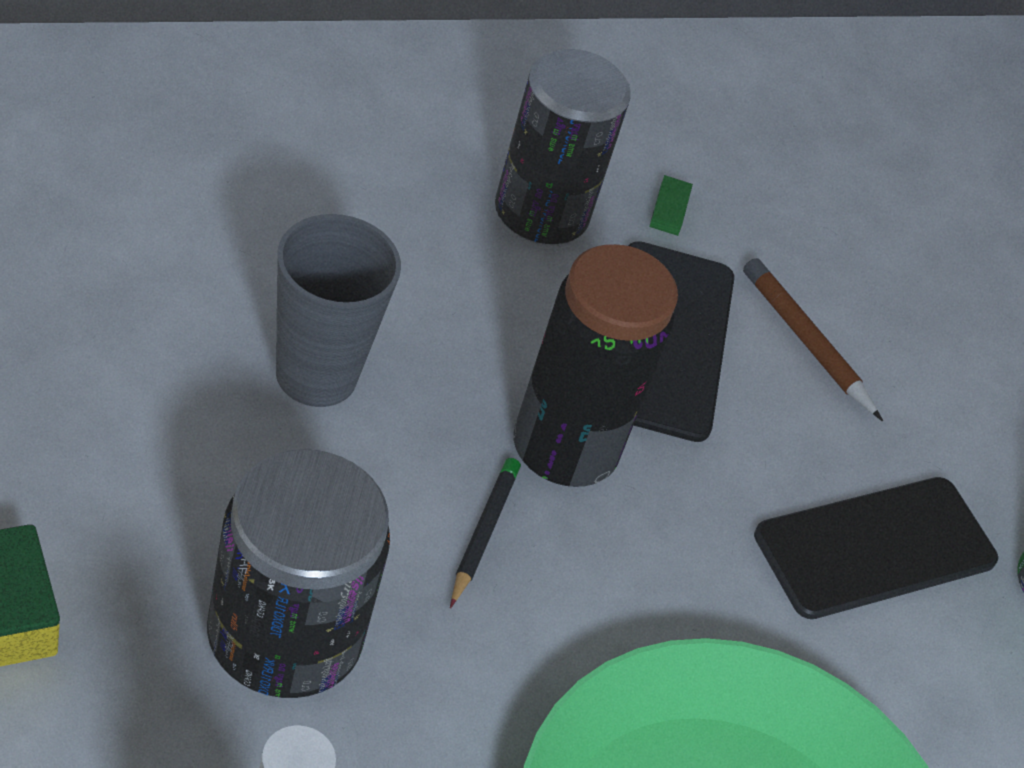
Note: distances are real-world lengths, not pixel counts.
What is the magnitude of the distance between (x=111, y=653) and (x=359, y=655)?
13.4cm

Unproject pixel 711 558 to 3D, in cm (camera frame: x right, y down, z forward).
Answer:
(12.0, 10.5, 123.7)

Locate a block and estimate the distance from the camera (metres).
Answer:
[671,205], 1.408 metres

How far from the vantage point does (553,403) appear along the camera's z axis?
47.08 inches

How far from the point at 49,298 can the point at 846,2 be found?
77.0cm

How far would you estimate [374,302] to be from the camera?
1172 millimetres

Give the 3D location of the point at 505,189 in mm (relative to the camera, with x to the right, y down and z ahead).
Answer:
(-4, -128, 1359)

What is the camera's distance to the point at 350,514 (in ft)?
3.465

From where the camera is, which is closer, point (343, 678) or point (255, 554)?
point (255, 554)

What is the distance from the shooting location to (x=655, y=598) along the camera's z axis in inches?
47.65

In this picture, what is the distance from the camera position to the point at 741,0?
1.685 metres

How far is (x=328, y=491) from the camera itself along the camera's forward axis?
1062 millimetres

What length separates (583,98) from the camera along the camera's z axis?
1291mm

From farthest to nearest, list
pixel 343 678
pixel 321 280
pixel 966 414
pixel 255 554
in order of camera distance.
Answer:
pixel 966 414 > pixel 321 280 > pixel 343 678 > pixel 255 554

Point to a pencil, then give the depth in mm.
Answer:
(485, 527), 1206 mm

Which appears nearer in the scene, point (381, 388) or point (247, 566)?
point (247, 566)

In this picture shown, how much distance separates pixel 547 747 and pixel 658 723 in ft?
0.289

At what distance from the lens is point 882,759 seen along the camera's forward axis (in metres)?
1.134

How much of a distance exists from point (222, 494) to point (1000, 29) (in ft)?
2.564
